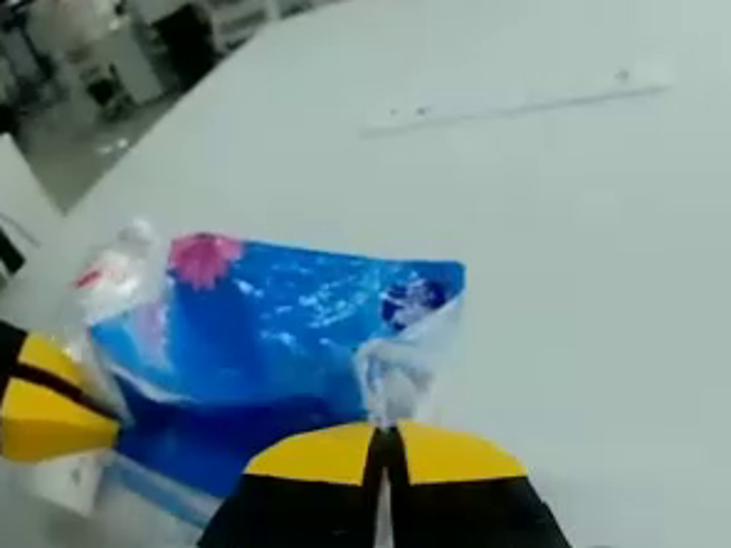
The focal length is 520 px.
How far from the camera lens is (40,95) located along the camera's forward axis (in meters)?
4.36

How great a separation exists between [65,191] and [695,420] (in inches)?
143.59

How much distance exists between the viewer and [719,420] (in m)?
0.19

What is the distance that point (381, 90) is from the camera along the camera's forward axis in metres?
0.56

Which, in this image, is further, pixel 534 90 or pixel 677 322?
pixel 534 90

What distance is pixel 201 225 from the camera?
487 mm

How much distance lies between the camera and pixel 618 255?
28.0 cm

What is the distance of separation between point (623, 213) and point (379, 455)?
26.1 centimetres

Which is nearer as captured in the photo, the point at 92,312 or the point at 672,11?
the point at 92,312

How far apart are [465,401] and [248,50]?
0.92 metres

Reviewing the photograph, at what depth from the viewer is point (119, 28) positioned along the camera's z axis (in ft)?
11.20

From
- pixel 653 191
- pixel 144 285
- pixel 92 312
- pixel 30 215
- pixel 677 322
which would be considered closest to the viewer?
pixel 677 322

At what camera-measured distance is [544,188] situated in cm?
34.5

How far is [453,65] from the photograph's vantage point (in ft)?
1.79

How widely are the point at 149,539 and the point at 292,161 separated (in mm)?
380

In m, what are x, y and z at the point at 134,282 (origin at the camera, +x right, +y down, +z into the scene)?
(-0.188, 0.013, 0.399)

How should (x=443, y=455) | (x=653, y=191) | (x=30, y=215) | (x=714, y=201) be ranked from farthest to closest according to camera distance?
(x=30, y=215) > (x=653, y=191) > (x=714, y=201) > (x=443, y=455)

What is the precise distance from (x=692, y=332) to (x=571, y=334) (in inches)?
2.54

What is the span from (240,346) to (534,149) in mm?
292

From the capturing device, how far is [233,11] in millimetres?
2569

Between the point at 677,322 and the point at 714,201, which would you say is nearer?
the point at 677,322

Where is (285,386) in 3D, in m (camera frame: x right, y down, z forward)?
(-0.025, 0.037, 0.164)

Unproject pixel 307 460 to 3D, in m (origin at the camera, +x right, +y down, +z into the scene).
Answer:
(-0.011, 0.036, 0.095)
